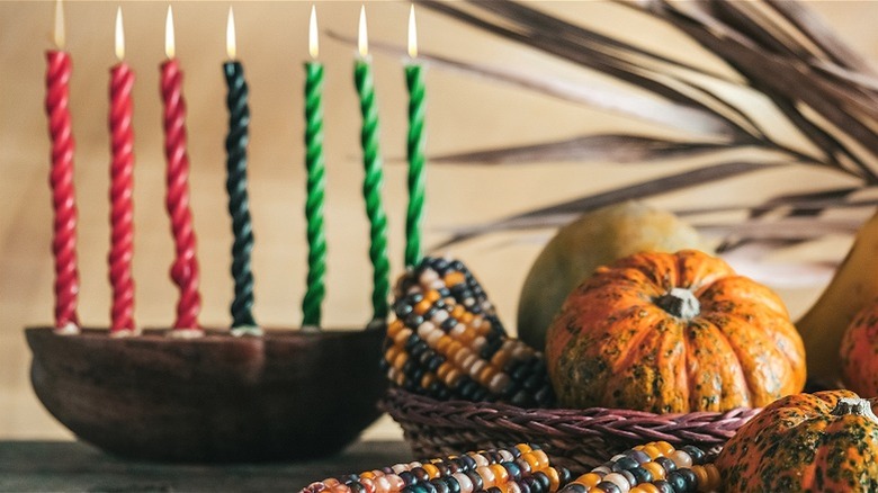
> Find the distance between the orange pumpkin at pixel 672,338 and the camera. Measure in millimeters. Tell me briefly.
It's 645 mm away.
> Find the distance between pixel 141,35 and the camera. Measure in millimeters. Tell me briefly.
It's 946 mm away.
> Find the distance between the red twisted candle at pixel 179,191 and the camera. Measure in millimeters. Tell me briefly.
It's 786 mm away.
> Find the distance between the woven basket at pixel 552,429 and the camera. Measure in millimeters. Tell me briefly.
It's 637 mm away.
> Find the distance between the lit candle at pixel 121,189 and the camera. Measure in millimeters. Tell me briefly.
It's 784 mm away.
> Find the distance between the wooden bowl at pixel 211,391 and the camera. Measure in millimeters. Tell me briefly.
It's 755 mm away.
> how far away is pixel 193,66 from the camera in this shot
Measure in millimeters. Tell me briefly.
It's 954 mm away.
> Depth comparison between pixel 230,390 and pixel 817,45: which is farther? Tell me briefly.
Pixel 817,45 is further.
